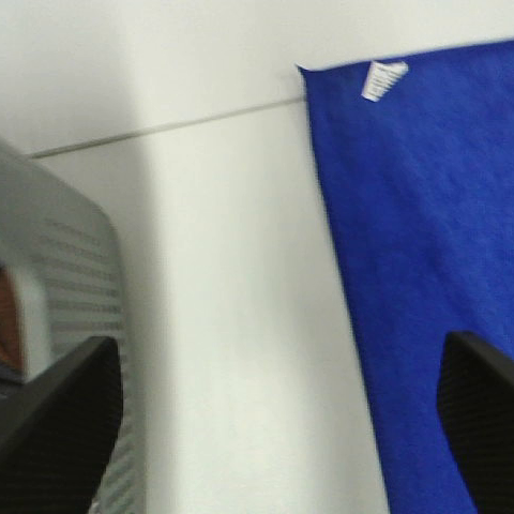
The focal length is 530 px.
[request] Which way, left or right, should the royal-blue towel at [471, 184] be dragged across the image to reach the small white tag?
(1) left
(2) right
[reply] (1) left
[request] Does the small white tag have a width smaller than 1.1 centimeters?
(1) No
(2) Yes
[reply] (1) No
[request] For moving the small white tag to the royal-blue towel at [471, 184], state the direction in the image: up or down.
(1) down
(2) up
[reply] (1) down
